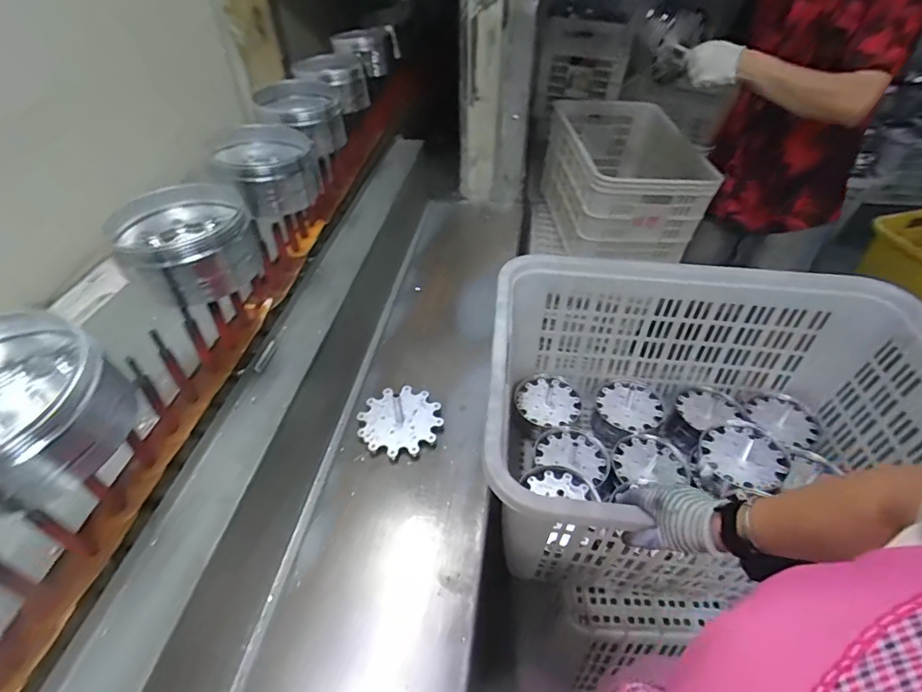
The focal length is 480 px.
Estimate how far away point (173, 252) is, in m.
0.576
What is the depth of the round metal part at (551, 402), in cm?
119.4
